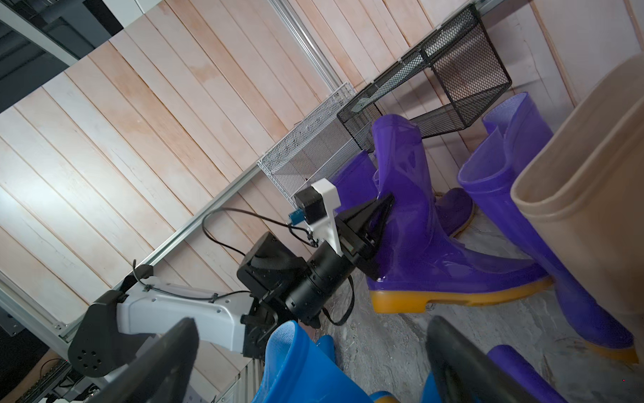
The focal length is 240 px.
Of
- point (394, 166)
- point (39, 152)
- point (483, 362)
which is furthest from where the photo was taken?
point (39, 152)

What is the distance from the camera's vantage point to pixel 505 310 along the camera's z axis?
1.294 feet

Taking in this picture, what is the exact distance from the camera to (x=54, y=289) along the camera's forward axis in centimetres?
59.2

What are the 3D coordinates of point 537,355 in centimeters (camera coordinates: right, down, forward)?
(28.4, 18.9, 33.0)

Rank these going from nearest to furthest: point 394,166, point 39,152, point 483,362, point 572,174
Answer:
point 483,362 < point 572,174 < point 394,166 < point 39,152

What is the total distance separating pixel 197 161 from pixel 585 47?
0.829 metres

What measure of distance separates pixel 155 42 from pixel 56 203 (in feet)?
1.597

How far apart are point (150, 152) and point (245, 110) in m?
0.295

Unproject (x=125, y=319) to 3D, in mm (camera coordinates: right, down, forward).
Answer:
(-281, 156, 333)

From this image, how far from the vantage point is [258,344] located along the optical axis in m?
0.341

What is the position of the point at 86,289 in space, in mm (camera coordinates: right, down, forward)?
(-626, 218, 613)

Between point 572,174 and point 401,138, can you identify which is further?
point 401,138

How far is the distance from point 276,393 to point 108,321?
29.4 cm

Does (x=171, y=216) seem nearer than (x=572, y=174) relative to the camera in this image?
No

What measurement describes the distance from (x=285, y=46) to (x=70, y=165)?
0.687m

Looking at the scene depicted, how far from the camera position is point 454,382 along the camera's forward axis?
0.252ft

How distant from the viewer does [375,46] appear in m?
0.615

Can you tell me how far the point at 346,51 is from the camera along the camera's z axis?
709mm

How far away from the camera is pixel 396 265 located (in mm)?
346

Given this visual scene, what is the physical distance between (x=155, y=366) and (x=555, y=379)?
43.2 centimetres

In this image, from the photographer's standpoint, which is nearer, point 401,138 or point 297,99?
point 401,138

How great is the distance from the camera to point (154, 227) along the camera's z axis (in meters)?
0.668

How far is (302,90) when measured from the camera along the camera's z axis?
30.62 inches
